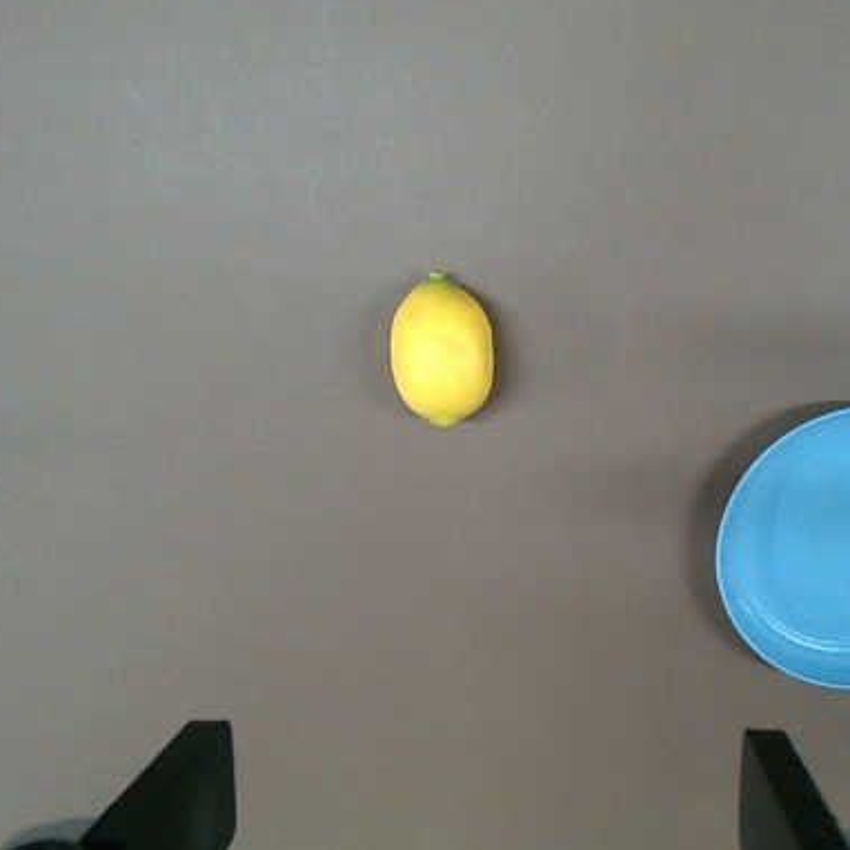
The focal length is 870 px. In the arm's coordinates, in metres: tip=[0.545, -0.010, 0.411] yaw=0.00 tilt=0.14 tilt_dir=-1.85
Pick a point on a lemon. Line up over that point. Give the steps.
Lemon: pixel (443, 363)
Where the gripper would land: (550, 403)
Gap right in the image ≈ -0.060 m
Gap up in the image ≈ 0.035 m
Image right, in the arm's axes = (cos(yaw), sin(yaw)) = (cos(0.00), sin(0.00)) = (1.000, 0.000)
Image up, in the arm's axes = (-sin(yaw), cos(yaw)) = (0.000, 1.000)
Move = gap right · image right + gap up · image up = -0.060 · (1.000, 0.000) + 0.035 · (0.000, 1.000) = (-0.060, 0.035) m
New position = tip + move = (0.545, -0.010) + (-0.060, 0.035) = (0.485, 0.025) m
Distance to move = √((-0.060)² + 0.035²) = 0.069 m
Lined up already (within 0.02 m)? 0.069 ≥ 0.02, so no
